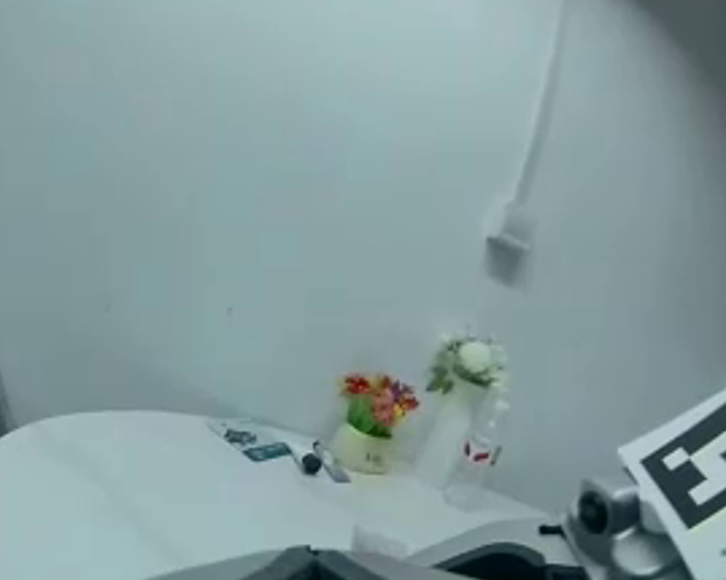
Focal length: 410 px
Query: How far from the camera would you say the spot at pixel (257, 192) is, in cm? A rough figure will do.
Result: 80cm
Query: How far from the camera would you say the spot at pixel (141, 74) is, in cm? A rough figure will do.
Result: 73cm
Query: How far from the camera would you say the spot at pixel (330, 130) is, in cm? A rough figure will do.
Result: 83cm
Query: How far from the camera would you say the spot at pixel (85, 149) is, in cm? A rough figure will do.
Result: 70cm
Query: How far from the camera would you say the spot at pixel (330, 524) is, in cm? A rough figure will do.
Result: 54cm
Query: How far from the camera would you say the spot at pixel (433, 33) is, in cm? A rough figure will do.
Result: 88cm
